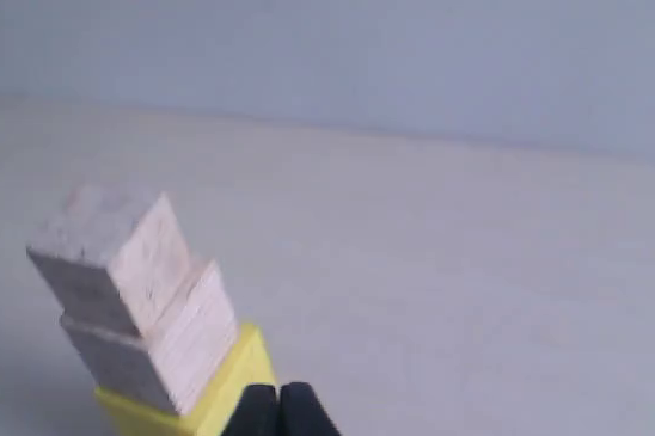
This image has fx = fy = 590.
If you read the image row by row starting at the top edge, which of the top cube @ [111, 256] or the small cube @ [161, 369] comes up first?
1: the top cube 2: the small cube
1
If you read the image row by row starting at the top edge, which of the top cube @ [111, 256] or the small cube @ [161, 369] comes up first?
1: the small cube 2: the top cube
2
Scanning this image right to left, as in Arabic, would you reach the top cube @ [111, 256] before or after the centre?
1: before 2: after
2
